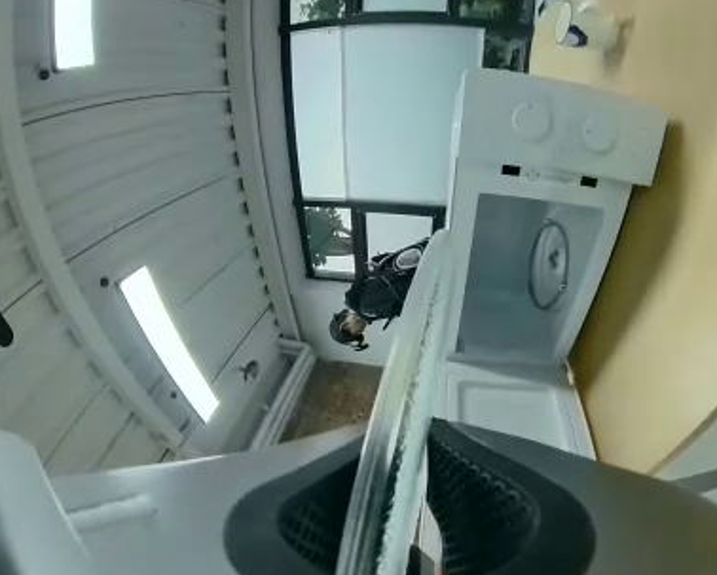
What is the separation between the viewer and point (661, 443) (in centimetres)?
17.6

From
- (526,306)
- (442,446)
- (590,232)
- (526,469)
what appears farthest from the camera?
(526,306)

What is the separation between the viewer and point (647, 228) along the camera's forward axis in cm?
23.3

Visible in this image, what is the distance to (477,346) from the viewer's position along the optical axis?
46.9 centimetres

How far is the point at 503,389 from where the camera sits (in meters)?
0.393

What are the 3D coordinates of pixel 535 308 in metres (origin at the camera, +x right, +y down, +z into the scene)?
(0.365, 0.044, 0.519)

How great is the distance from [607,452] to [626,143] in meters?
0.397

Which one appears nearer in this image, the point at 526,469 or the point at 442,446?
the point at 526,469

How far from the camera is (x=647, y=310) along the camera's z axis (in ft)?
0.773

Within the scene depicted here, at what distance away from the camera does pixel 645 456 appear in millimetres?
193

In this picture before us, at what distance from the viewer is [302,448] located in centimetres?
8.2

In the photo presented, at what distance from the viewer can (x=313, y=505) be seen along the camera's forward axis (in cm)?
6.6

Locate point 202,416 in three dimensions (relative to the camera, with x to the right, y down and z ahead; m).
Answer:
(-1.056, 0.834, 1.750)

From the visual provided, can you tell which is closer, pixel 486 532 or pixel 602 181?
pixel 486 532

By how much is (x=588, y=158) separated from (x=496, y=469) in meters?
0.316

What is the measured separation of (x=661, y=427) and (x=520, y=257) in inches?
16.73

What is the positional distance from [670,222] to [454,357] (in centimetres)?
36.8

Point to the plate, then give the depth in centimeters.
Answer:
[391, 433], 8.6 centimeters
